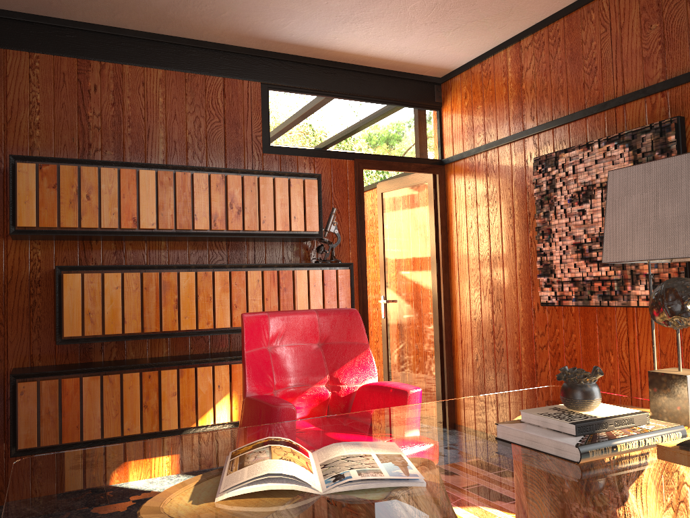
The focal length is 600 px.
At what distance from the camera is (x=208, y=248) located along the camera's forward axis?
3596 mm

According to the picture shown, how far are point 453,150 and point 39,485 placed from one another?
3.57 metres

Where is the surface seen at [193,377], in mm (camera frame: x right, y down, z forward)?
(-809, 633, 3196)

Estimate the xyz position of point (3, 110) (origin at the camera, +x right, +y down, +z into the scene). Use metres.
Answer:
(-1.80, -0.79, 3.16)

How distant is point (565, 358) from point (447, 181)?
1.58 metres

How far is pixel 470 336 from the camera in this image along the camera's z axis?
13.6 feet

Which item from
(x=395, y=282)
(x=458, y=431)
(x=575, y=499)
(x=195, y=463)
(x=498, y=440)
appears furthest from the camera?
(x=395, y=282)

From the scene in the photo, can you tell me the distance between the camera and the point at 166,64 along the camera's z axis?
3545 mm

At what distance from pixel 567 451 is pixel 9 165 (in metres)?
2.77

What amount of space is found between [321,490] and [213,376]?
86.1 inches

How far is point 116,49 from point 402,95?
1.92 meters

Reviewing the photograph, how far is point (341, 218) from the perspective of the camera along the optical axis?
158 inches

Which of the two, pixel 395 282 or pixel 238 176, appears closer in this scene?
pixel 238 176

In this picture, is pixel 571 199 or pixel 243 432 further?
pixel 571 199

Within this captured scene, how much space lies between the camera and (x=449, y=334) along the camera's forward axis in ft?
14.2

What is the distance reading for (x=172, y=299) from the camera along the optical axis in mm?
3172

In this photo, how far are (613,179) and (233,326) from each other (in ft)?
7.16

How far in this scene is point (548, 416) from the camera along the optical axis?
1508 millimetres

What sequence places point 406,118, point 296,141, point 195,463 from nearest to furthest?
point 195,463 → point 296,141 → point 406,118

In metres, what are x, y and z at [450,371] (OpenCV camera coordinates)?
(0.76, 0.81, 4.31)

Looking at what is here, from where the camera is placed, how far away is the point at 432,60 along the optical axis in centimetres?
407

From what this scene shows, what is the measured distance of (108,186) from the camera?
306 cm
